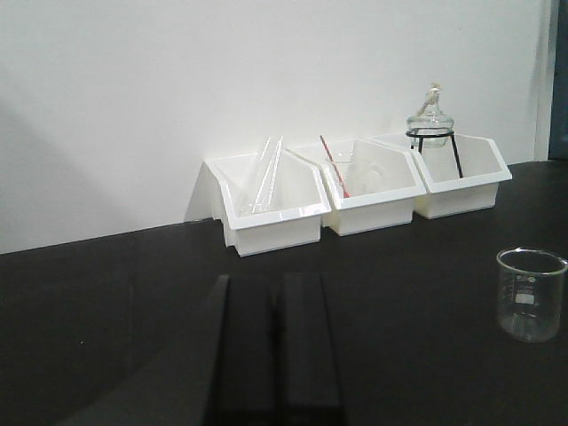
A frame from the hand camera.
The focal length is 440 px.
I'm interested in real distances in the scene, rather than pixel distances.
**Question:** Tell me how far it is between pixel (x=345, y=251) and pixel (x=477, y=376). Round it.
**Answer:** Looks like 11 in.

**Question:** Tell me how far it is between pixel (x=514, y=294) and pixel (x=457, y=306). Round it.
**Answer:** Looks like 3 in.

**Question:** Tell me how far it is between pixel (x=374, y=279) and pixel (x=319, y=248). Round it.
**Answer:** Looks like 5 in.

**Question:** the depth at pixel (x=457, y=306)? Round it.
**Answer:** Its depth is about 19 in.

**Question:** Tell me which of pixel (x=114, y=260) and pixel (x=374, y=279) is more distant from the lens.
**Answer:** Probably pixel (x=114, y=260).

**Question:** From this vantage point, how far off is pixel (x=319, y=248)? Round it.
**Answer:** Close to 26 in.

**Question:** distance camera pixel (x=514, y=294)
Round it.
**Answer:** Approximately 16 in.

